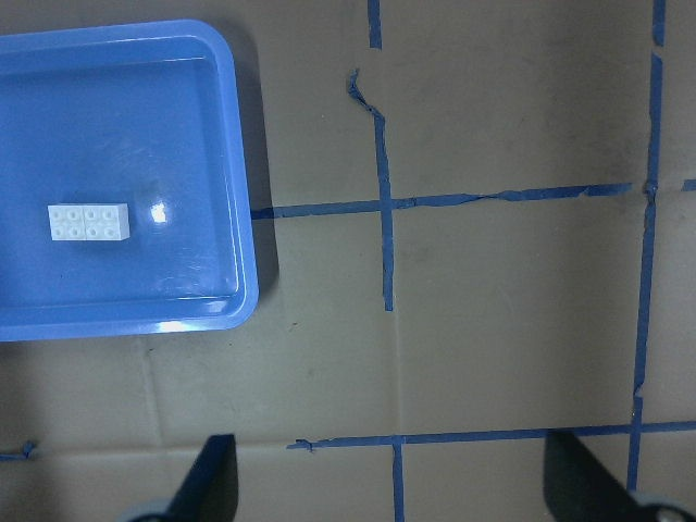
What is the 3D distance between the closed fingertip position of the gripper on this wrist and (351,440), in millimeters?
376

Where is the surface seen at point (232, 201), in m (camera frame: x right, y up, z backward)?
(-0.108, 0.049, -0.446)

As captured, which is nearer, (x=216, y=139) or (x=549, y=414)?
(x=216, y=139)

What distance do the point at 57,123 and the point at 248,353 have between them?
0.276 meters

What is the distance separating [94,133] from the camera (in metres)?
0.455

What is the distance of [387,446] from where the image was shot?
20.21 inches

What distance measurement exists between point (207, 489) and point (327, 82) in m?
0.382

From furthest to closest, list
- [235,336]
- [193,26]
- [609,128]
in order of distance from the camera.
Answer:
[235,336] → [609,128] → [193,26]

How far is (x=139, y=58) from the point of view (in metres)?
0.433

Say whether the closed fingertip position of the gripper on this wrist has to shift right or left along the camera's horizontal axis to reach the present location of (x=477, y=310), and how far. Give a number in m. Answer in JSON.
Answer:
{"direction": "right", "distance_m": 0.107}

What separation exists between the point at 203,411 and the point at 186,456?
0.185ft

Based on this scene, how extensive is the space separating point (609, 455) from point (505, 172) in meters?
0.309

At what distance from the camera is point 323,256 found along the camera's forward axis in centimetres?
47.2

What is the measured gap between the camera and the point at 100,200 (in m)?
0.468

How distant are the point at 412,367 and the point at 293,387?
4.76 inches

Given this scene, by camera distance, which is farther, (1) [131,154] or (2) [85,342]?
(2) [85,342]

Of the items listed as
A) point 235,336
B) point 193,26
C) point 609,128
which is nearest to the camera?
point 193,26

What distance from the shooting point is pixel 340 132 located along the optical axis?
1.465ft

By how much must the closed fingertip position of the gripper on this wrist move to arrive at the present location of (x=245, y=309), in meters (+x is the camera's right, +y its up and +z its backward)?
(-0.109, 0.013, -0.293)

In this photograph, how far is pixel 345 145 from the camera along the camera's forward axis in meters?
0.449

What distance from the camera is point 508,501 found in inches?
20.59

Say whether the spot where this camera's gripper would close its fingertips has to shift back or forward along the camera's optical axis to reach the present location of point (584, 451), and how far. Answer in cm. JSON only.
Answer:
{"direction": "back", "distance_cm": 3.0}

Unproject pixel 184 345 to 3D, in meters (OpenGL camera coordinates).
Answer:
(-0.168, -0.087, -0.498)

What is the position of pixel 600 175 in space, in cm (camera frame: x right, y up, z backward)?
(21.9, 7.3, -44.7)

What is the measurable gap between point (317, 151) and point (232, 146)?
0.245ft

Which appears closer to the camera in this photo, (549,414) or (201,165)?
(201,165)

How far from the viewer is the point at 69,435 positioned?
524 mm
